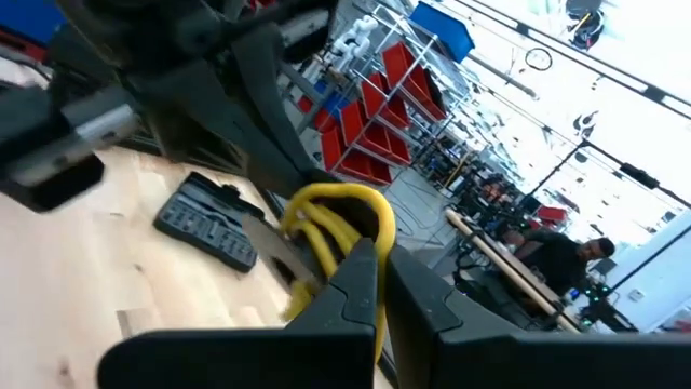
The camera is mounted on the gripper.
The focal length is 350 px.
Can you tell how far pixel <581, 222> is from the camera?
Approx. 4.0 metres.

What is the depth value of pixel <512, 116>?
Approx. 4.5 metres.

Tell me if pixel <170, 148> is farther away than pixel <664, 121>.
No.

